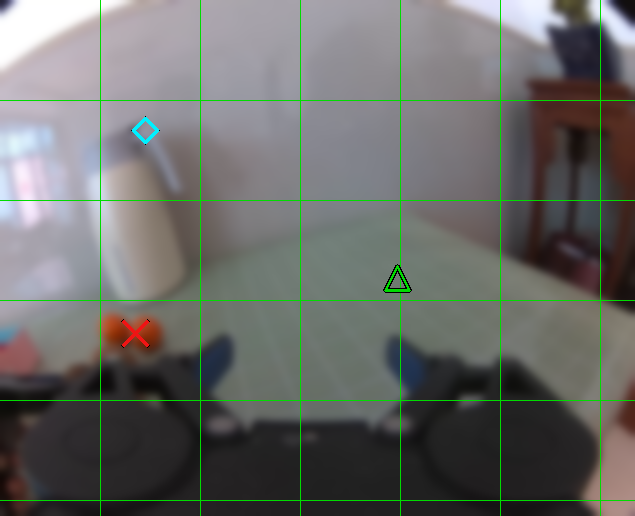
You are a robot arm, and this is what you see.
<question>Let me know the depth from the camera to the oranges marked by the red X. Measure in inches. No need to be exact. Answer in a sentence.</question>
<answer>The distance from the camera to the oranges marked by the red X comes out to 11 inches.</answer>
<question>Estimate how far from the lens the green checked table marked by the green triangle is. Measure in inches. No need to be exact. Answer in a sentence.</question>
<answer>The camera sees the green checked table marked by the green triangle at a depth of 14 inches.</answer>
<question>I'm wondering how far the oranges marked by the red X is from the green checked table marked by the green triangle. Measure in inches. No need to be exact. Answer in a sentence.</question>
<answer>The distance separating the green checked table marked by the green triangle and the oranges marked by the red X is roughly 12 inches.</answer>
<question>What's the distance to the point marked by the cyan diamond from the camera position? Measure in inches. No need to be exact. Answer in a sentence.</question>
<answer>The z-distance from the camera to the point marked by the cyan diamond is 16 inches.</answer>
